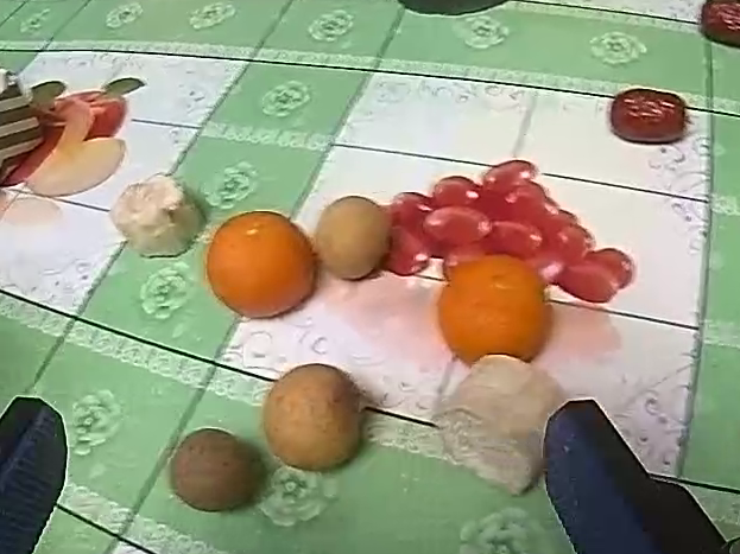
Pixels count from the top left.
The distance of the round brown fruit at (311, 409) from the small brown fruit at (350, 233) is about 6 centimeters.
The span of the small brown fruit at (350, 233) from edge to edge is 2 centimeters.
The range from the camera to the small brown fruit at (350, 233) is 21 centimeters.
